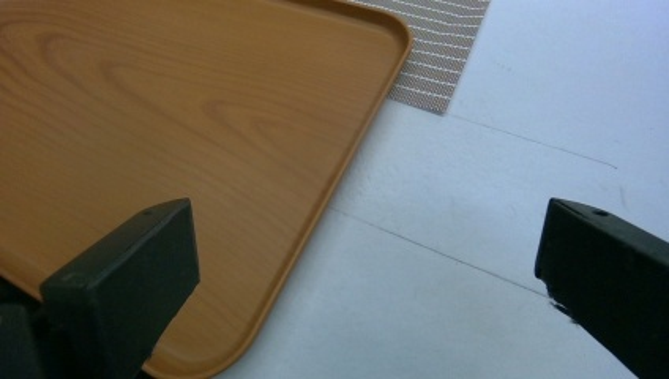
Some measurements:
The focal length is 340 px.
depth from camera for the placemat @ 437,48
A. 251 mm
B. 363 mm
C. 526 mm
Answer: A
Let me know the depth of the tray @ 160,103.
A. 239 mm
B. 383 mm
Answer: A
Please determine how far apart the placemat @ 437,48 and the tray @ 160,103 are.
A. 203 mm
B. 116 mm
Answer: A
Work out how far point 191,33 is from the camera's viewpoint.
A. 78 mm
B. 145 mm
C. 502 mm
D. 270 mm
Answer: D
